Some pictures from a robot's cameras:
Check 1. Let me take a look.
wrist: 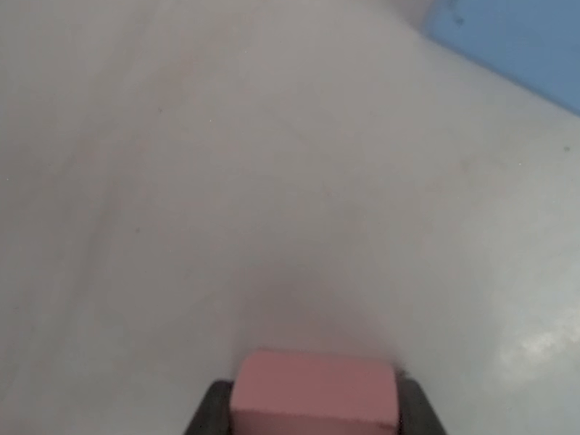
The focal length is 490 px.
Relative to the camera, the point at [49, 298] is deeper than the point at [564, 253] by 21 millimeters.
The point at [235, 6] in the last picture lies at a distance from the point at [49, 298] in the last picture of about 68 millimeters.
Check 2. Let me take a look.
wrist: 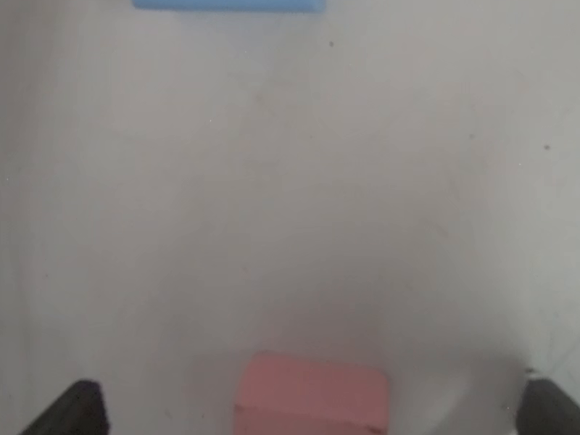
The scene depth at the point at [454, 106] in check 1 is 80 millimeters.
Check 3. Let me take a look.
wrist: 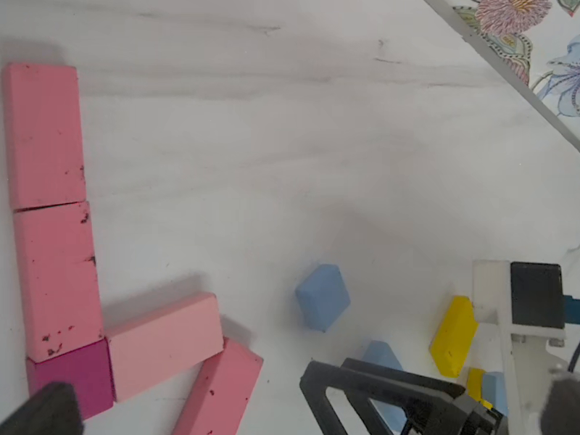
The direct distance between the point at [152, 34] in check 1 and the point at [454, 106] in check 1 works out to 54 millimeters.
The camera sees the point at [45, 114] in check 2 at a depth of 101 millimeters.
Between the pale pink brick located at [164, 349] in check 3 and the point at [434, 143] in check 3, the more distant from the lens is the point at [434, 143] in check 3.
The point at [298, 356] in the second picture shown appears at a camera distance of 110 millimeters.
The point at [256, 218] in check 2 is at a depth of 100 millimeters.
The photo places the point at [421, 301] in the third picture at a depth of 429 millimeters.
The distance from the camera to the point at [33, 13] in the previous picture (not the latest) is 95 millimeters.
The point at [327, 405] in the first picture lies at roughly 91 millimeters from the camera.
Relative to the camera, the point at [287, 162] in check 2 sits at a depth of 95 millimeters.
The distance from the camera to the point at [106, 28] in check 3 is 252 millimeters.
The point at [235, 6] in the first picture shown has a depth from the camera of 80 millimeters.
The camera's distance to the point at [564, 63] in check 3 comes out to 610 millimeters.
